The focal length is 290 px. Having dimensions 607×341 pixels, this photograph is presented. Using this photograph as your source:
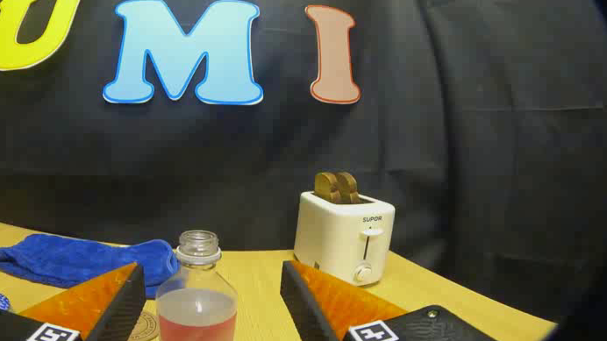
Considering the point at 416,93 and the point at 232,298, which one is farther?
the point at 416,93

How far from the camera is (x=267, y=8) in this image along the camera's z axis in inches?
20.74

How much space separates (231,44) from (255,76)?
9.2 centimetres

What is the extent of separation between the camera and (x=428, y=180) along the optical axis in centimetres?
68.7

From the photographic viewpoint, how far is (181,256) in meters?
0.156

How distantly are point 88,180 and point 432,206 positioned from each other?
2.681 feet

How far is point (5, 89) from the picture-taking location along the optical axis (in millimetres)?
333

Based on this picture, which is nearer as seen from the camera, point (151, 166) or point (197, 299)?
point (197, 299)

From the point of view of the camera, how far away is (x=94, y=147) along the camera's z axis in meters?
0.424

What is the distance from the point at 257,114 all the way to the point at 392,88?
0.348 m

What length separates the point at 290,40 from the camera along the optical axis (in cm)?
54.5

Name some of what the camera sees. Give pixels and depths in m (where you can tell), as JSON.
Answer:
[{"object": "blue towel", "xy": [70, 259], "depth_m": 0.285}, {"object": "white toaster", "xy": [346, 235], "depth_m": 0.371}, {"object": "round coaster", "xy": [144, 328], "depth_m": 0.230}, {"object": "water bottle", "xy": [196, 316]}]

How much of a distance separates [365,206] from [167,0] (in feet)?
1.963

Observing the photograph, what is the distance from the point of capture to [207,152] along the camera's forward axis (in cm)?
50.0

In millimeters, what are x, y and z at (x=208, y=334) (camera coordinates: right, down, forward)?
(-51, 125, 149)

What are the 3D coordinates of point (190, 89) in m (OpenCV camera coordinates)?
(-0.207, -0.174, 0.477)

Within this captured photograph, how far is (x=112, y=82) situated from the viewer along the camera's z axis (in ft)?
1.372
